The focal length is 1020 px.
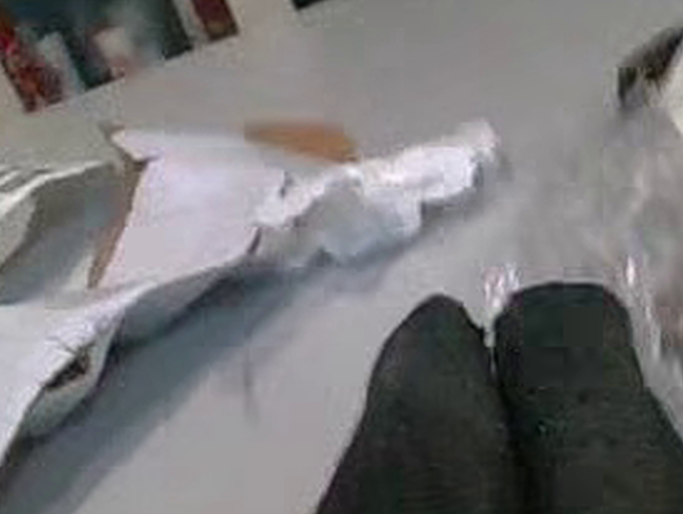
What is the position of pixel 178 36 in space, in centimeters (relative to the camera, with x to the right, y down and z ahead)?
(-18.2, -24.5, 115.4)

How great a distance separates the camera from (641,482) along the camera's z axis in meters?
0.065

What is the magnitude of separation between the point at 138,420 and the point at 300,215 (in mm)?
78

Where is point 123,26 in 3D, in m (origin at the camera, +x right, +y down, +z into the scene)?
(-0.237, -0.249, 1.128)

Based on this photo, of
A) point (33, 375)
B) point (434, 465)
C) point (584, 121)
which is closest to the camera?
point (434, 465)

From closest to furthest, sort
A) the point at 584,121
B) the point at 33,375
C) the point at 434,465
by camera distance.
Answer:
the point at 434,465 → the point at 33,375 → the point at 584,121

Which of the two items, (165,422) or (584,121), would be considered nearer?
(165,422)

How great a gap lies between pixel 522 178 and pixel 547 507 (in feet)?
0.931

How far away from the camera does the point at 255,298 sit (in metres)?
0.334

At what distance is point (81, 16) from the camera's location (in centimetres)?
111.6

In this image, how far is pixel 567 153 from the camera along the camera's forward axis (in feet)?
1.140

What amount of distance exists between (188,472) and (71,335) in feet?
0.154

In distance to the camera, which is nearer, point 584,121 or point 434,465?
point 434,465

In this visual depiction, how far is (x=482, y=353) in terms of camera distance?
88 mm

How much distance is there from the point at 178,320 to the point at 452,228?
94 millimetres

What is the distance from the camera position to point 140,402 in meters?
0.302

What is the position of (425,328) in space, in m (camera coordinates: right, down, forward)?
(0.007, 0.006, 0.091)

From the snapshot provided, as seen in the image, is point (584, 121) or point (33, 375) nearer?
point (33, 375)

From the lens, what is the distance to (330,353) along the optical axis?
0.947 ft

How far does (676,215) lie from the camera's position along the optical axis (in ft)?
0.646

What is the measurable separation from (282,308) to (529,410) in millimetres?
248

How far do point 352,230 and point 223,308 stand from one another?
51 millimetres

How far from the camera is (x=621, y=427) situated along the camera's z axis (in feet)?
0.231
